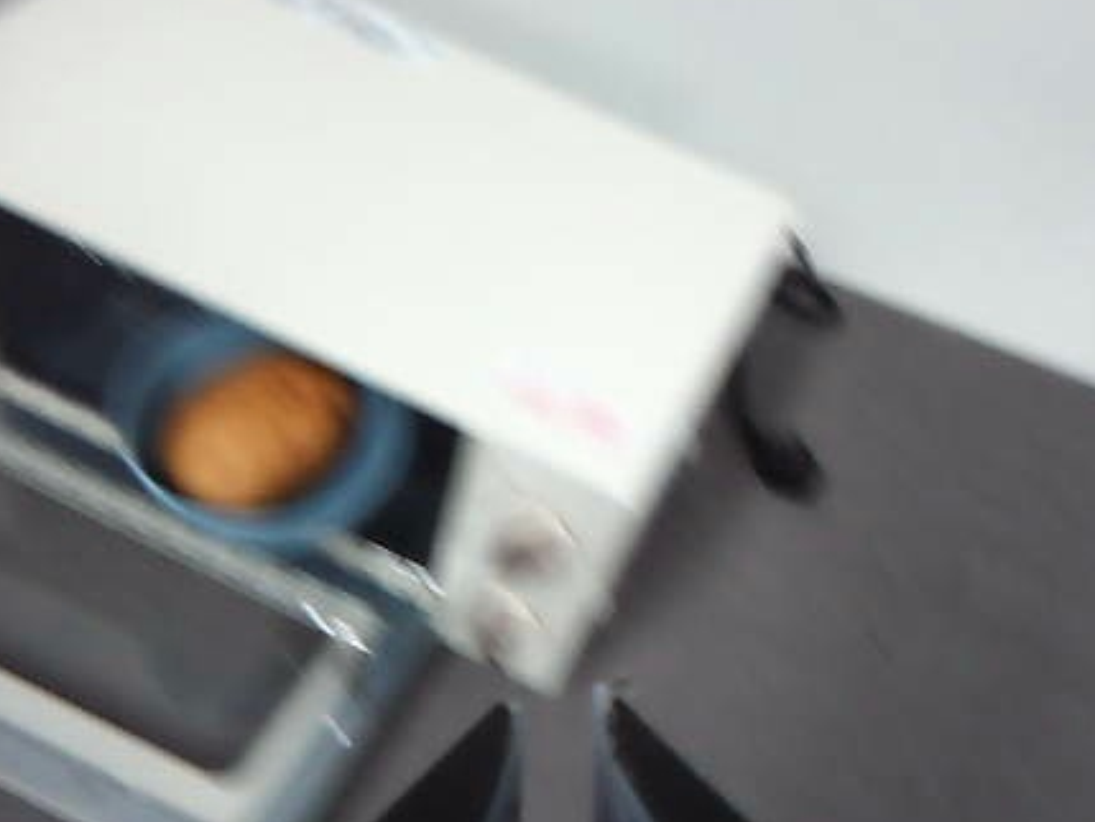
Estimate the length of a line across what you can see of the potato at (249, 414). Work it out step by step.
True span ≈ 6.4 cm
Opposite edges: (223, 367), (295, 497)
Span in the image = √((295 - 223)² + (497 - 367)²) = 149 px
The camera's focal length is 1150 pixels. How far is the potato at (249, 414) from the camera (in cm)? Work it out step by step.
Distance from the camera = focal length · true span / span in the image = 1150 · 6.4 / 149 = 49.4 cm
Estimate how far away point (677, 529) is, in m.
0.68
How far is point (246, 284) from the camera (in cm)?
44.2
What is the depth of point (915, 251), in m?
0.80
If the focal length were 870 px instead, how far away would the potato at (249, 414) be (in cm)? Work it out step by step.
Distance from the camera = focal length · true span / span in the image = 870 · 6.4 / 149 = 37.4 cm
